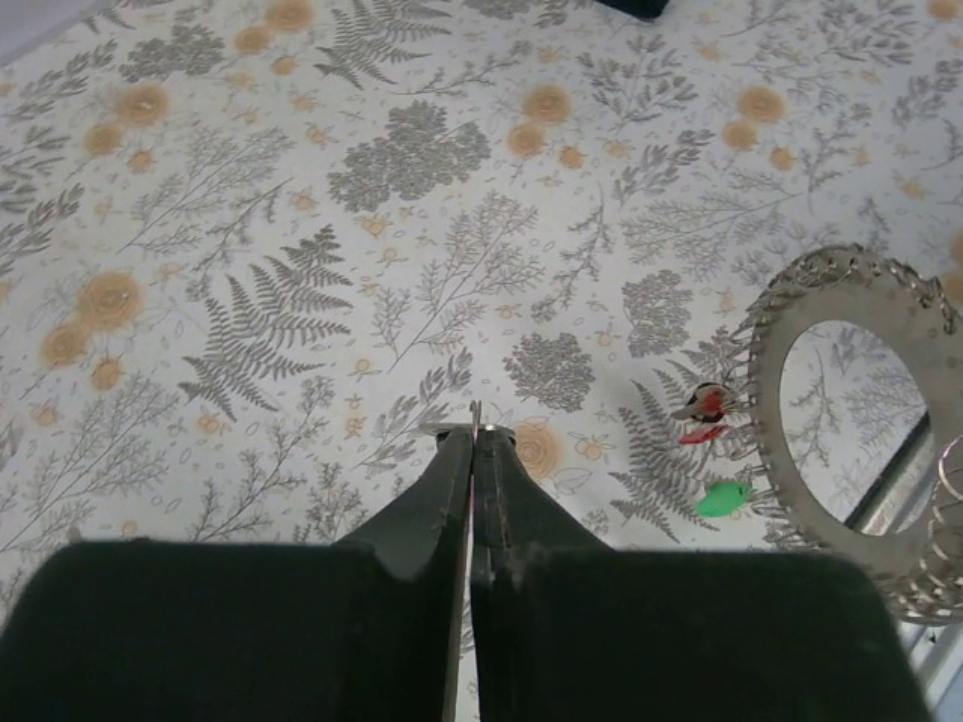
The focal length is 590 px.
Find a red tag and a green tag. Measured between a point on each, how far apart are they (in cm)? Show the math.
Red tag: at (700, 436), depth ~ 39.5 cm
Green tag: at (726, 498), depth ~ 38.3 cm
Gap across the image ~ 4.1 cm
Depth gap = 39.5 - 38.3 = 1.2 cm
Total distance = sqrt(gap across the image**2 + depth gap**2) = sqrt(4.1**2 + 1.2**2) = 4.3 cm
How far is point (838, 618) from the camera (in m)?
0.03
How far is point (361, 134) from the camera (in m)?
0.46
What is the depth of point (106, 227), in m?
0.43
